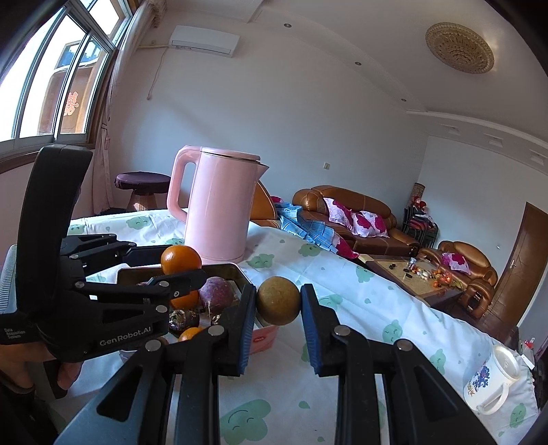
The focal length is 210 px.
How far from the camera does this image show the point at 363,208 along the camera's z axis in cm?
296.4

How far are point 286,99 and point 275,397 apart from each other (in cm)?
284.0

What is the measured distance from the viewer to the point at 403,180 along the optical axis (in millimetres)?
3585

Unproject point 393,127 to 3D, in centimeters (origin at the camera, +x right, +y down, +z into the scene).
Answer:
(212.2, -197.6, 302.0)

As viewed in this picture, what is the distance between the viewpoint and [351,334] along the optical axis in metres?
0.071

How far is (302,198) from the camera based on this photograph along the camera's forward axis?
8.664ft

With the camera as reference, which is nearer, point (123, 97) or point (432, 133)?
point (123, 97)

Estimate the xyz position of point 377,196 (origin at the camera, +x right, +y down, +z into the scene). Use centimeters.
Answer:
(182.3, -70.2, 344.5)

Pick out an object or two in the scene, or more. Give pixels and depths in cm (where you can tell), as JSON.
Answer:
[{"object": "white mug", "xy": [493, 380]}, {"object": "purple fruit", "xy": [216, 291], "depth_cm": 27.3}, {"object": "round brown-yellow fruit", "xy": [278, 301], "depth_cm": 10.8}]

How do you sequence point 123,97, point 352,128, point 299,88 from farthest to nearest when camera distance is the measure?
point 352,128 > point 299,88 > point 123,97

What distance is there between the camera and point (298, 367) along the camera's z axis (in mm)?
232

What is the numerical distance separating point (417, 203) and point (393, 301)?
4.105m

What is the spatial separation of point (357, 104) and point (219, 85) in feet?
6.789

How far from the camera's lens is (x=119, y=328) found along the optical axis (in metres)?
0.074

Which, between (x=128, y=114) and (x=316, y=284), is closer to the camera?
(x=316, y=284)

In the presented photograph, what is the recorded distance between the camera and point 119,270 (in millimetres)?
233

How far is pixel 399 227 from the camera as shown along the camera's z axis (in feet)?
12.555

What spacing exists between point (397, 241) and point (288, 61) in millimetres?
3037
